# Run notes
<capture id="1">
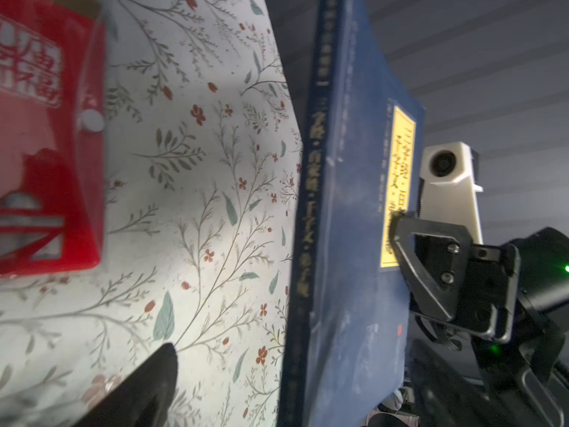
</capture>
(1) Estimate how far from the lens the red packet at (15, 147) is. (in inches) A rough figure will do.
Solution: 5 in
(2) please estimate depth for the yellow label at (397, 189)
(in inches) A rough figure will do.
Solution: 6 in
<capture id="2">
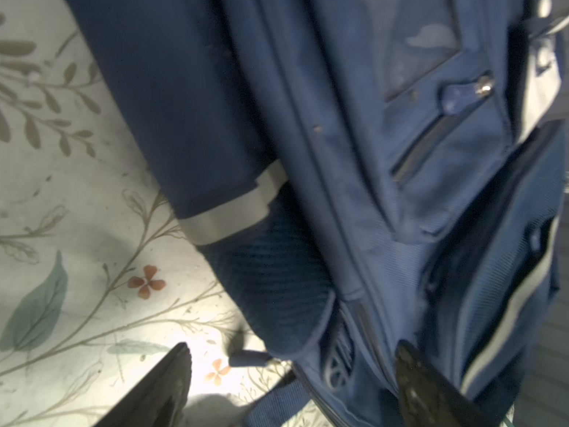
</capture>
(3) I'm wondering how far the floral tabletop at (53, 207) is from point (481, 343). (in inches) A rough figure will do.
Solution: 10 in
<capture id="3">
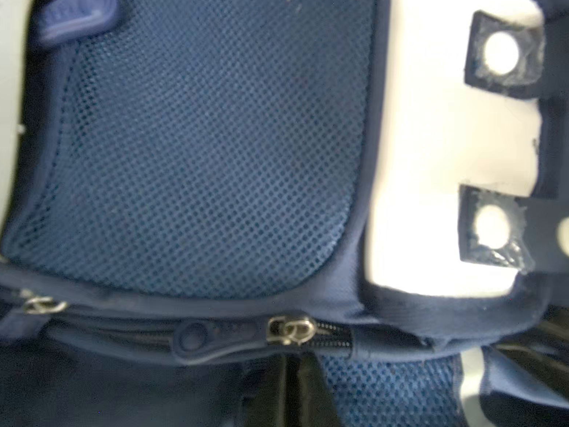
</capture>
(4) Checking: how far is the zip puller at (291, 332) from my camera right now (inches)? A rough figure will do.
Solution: 3 in
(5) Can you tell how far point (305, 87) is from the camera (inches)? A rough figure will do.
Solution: 3 in
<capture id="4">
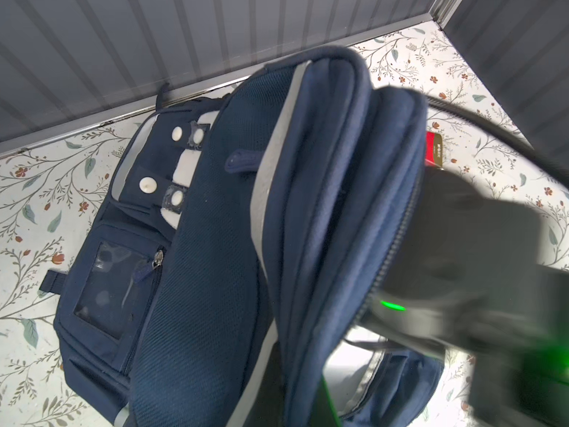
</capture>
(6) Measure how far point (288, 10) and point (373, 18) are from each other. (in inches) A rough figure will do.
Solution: 9 in
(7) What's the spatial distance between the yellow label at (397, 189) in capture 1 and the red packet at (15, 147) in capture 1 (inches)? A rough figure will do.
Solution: 8 in
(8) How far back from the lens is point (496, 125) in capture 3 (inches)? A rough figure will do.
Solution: 3 in
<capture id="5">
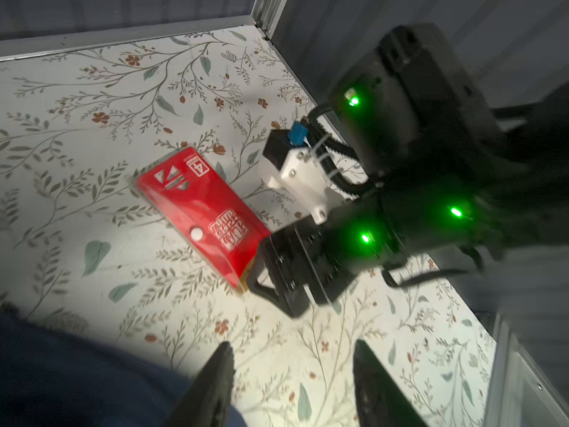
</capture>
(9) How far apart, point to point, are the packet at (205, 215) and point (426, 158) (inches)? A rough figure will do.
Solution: 9 in
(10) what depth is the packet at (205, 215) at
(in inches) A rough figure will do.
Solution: 11 in
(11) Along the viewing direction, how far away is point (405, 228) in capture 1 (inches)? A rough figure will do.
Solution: 6 in
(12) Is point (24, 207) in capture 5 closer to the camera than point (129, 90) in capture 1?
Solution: no
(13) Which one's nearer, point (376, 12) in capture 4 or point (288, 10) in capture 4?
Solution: point (288, 10) in capture 4
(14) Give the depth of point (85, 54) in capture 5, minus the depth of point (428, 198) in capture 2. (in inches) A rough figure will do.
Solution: 7 in
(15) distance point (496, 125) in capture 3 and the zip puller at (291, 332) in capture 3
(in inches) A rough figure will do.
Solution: 4 in
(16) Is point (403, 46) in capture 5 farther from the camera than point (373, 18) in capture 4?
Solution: no
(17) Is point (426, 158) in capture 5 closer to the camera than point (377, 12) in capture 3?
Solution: no
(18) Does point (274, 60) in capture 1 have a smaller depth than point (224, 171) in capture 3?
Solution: no
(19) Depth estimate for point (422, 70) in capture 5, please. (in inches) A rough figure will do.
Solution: 5 in
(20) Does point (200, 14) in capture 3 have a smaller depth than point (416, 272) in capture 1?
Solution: yes
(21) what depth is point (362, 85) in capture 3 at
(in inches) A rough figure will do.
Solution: 3 in
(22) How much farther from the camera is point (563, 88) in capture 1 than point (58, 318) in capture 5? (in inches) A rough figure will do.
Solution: 4 in
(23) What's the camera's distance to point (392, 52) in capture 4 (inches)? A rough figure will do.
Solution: 20 in
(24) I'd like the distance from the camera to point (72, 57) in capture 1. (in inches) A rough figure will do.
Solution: 6 in
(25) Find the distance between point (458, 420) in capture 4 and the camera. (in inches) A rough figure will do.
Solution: 13 in
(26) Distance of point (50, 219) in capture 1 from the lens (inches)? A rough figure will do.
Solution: 5 in
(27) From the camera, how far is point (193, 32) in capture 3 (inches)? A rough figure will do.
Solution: 3 in
